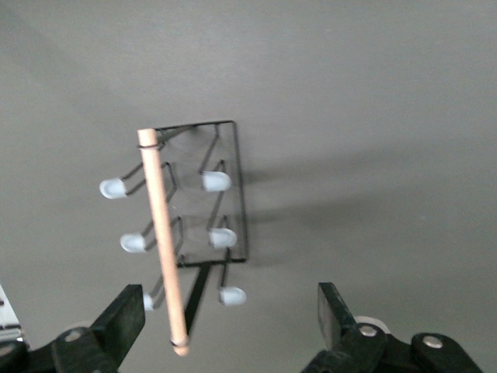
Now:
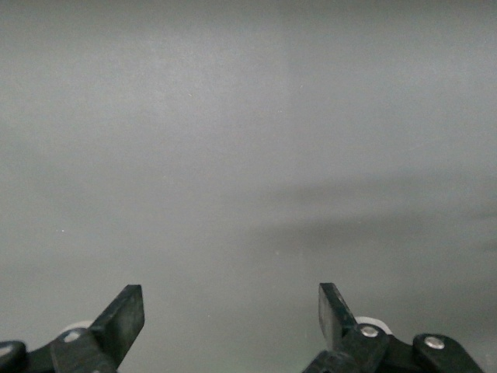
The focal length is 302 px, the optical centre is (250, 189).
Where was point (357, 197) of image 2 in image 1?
out of view
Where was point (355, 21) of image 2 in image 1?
out of view
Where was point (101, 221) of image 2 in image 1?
[218, 194]
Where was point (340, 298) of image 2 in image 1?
on the gripper
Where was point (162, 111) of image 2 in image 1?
[293, 54]
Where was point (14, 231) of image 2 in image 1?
[119, 211]
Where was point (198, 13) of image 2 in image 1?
out of view
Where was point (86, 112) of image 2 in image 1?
[200, 62]
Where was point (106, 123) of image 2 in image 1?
[224, 74]
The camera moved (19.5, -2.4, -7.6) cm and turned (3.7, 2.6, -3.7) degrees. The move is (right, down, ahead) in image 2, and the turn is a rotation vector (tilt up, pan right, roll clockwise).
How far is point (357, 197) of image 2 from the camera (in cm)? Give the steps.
In image 1: out of view, so can't triangulate
Depth by eye ~ 52.6 cm
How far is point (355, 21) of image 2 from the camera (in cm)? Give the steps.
In image 1: out of view, so can't triangulate
Depth by eye ~ 46.5 cm
